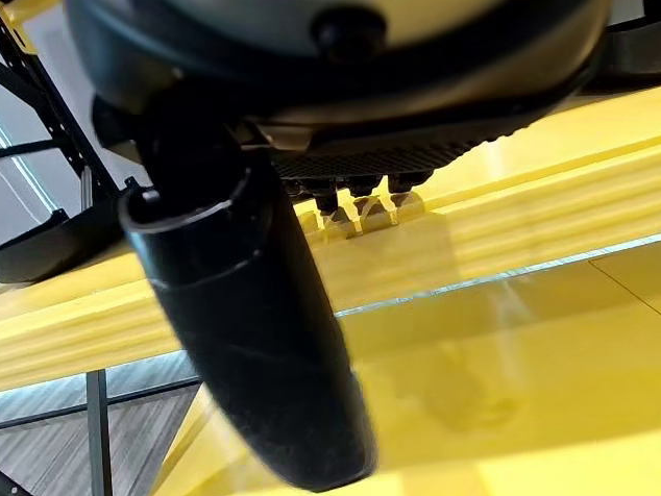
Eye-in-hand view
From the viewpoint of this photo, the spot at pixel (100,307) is 0.182 meters away.
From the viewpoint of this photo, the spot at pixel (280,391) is 0.062 meters away.
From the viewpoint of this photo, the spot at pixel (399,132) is 0.061 meters away.
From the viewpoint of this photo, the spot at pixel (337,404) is 0.067 meters away.
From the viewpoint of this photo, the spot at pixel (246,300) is 0.054 meters away.
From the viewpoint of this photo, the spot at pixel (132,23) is 0.043 meters away.
